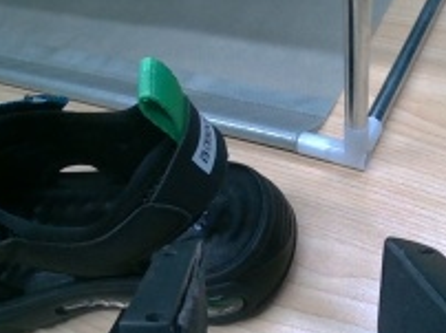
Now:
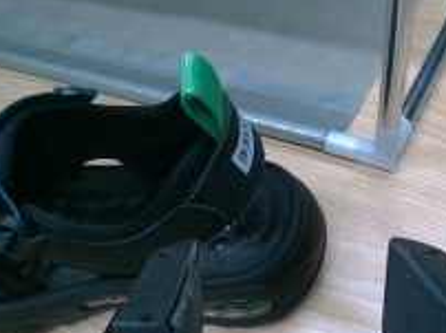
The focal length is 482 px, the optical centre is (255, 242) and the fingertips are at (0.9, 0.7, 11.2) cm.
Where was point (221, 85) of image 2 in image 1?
[183, 89]
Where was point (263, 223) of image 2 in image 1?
[233, 223]
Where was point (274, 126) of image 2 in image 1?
[245, 129]
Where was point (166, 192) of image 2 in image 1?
[129, 193]
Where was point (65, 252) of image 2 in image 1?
[37, 255]
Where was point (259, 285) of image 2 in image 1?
[229, 283]
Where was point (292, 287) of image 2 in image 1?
[262, 285]
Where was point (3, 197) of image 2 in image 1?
out of view
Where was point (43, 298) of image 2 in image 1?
[20, 302]
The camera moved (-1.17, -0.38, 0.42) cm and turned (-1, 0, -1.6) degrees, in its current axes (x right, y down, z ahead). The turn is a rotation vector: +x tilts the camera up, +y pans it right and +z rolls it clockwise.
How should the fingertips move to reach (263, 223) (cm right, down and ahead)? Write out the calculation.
In image 1: (233, 223)
Lens distortion: small
Corrected for the turn = (233, 223) rotated by (1, 0, 1.6) degrees = (234, 214)
Shift in x = 234 - 263 = -29 px
Pixels from centre = 234 - 255 = -21 px
Depth = (focal length * move right - pixels from centre * move ahead) / shift = (482 * (-1.17) - (-21) * 0.42) / (-29) = (-563.94 - (-8.82)) / (-29) = -555.12 / (-29) = 19.1 cm
Right of the camera = (x - centre x) * depth / focal length = (263 - 255) * 19.1 / 482 = 0.3 cm
Down from the camera = (y - centre y) * depth / focal length = (223 - 242) * 19.1 / 482 = -0.8 cm
Offset = (right, down, depth) - fingertips = (0.3, -0.8, 19.1) - (0.9, 0.7, 11.2) = (-0.6, -1.5, 7.9) cm
Between the fingers? no
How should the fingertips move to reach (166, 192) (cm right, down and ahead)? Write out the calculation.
In image 1: (129, 193)
Lens distortion: small
Corrected for the turn = (129, 193) rotated by (1, 0, 1.6) degrees = (130, 181)
Shift in x = 130 - 166 = -36 px
Pixels from centre = 130 - 255 = -125 px
Depth = (focal length * move right - pixels from centre * move ahead) / shift = (482 * (-1.17) - (-125) * 0.42) / (-36) = (-563.94 - (-52.5)) / (-36) = -511.44 / (-36) = 14.2 cm
Right of the camera = (x - centre x) * depth / focal length = (166 - 255) * 14.2 / 482 = -2.6 cm
Down from the camera = (y - centre y) * depth / focal length = (192 - 242) * 14.2 / 482 = -1.5 cm
Offset = (right, down, depth) - fingertips = (-2.6, -1.5, 14.2) - (0.9, 0.7, 11.2) = (-3.5, -2.2, 3.0) cm
Between the fingers? no
